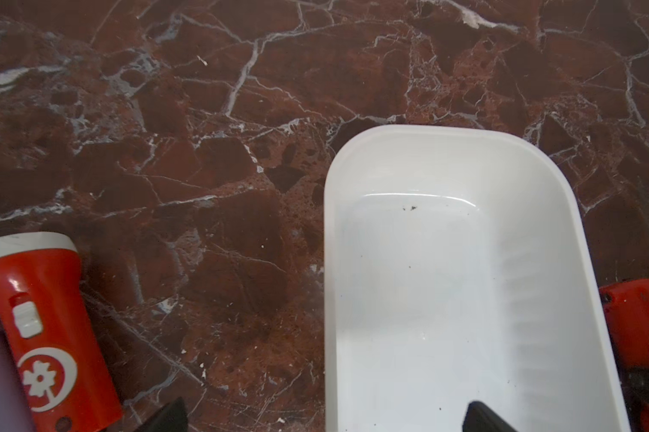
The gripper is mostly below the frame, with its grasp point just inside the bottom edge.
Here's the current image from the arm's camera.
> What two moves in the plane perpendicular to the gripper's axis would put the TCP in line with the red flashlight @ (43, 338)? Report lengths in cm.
15.7cm to the left, 2.4cm down
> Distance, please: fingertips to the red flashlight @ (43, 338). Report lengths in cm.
17.0cm
